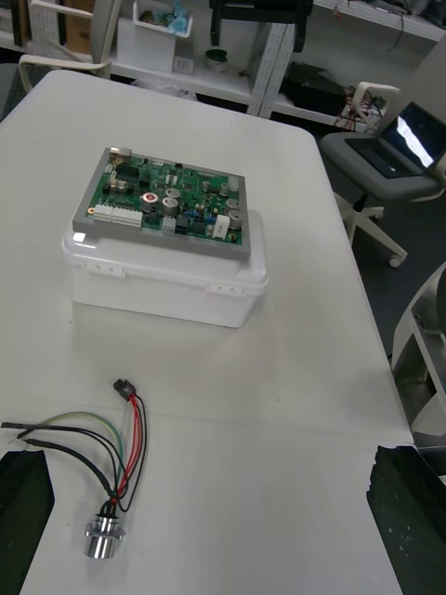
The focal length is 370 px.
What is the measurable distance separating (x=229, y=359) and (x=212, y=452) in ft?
0.413

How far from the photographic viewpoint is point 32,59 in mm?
1019

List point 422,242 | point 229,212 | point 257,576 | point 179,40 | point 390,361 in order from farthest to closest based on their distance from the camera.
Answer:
point 179,40
point 422,242
point 390,361
point 229,212
point 257,576

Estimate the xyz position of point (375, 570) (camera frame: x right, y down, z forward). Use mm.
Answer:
(158, 278, 364)

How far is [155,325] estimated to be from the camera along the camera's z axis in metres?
0.497

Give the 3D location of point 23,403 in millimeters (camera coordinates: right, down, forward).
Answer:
(-211, 116, 388)

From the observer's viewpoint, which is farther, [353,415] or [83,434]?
[353,415]

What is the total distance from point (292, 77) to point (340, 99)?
1.331ft

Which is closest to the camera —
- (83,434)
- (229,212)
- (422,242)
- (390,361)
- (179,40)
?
(83,434)

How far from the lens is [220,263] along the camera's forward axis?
0.429 m

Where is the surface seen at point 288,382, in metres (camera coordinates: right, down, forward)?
(0.092, 0.116, 0.488)

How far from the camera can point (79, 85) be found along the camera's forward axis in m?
0.909

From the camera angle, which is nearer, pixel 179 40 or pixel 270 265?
pixel 270 265

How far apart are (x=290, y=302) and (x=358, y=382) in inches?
6.21

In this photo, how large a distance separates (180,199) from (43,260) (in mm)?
232

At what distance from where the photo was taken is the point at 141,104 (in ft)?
3.036

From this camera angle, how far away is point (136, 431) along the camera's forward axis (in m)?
0.398

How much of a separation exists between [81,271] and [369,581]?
44.5cm

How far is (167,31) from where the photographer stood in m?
2.238

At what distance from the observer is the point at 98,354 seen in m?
0.448

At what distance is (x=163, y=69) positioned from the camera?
246.6 cm

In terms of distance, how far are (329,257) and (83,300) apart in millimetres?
454

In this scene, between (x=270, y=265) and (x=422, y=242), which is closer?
(x=270, y=265)
